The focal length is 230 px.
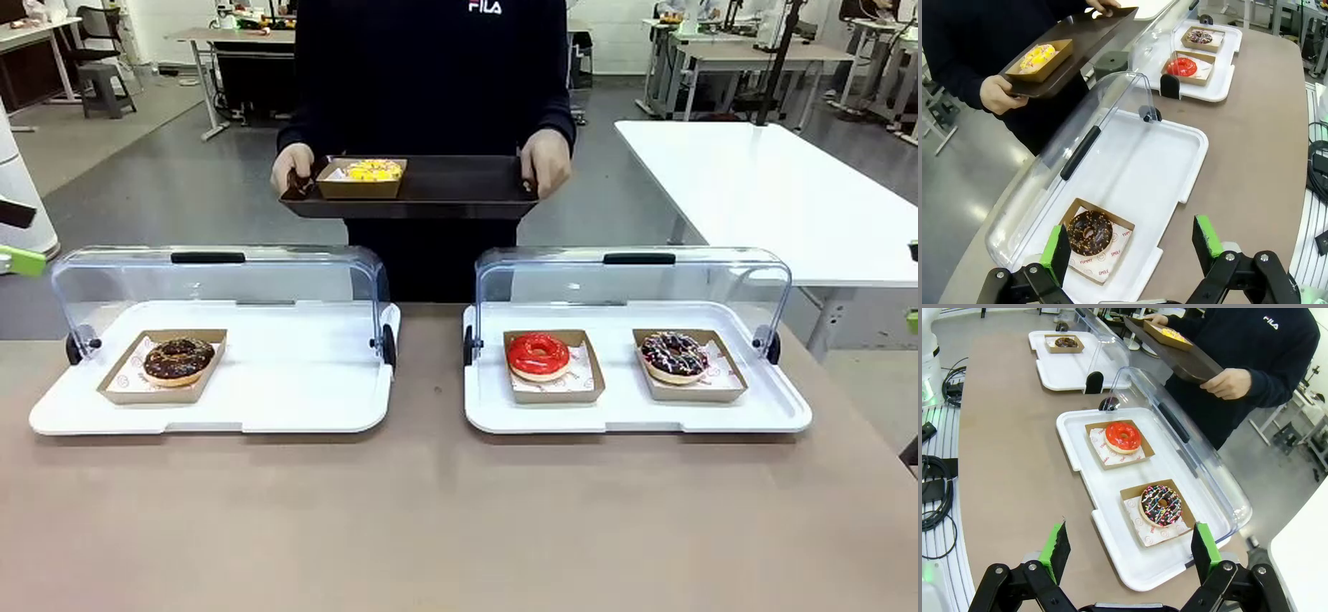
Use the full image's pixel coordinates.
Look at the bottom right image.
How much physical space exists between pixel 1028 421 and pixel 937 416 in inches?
17.42

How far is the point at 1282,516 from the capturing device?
80.84 inches

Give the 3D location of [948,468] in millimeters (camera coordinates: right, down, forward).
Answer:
(-506, 8, 521)

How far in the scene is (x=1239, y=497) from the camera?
13.99 inches

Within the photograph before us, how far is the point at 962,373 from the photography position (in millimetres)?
764

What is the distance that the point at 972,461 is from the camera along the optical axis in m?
0.43

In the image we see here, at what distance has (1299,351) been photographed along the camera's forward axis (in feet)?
1.48

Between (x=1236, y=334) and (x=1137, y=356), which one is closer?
(x=1236, y=334)

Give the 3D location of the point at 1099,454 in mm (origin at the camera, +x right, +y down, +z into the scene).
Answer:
(-59, -26, 534)

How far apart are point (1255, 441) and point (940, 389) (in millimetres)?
3230

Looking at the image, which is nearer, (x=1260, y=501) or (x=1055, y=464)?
(x=1055, y=464)

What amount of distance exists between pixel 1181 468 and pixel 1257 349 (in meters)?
0.43

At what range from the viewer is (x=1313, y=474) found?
2953 mm

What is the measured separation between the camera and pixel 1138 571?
40.3cm

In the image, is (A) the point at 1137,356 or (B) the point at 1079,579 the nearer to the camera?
(B) the point at 1079,579

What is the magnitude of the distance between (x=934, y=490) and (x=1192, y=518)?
0.67 meters

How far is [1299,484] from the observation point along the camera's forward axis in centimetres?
256.7
